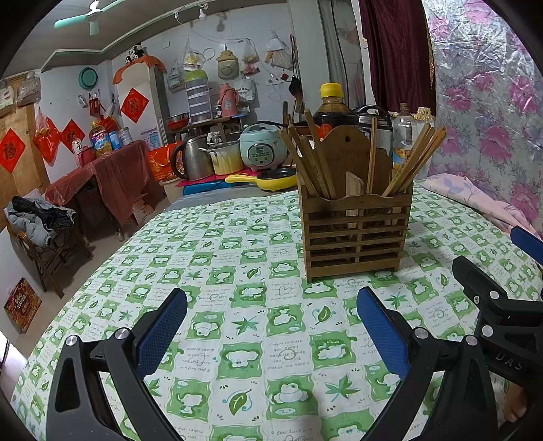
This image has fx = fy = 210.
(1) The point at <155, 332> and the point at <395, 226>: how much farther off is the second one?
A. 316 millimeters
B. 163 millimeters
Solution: B
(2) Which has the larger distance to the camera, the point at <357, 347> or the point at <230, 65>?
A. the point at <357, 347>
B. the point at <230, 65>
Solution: B
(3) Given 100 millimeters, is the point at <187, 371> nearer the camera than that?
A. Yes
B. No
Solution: B
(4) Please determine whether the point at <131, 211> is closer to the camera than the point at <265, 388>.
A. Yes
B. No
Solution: B
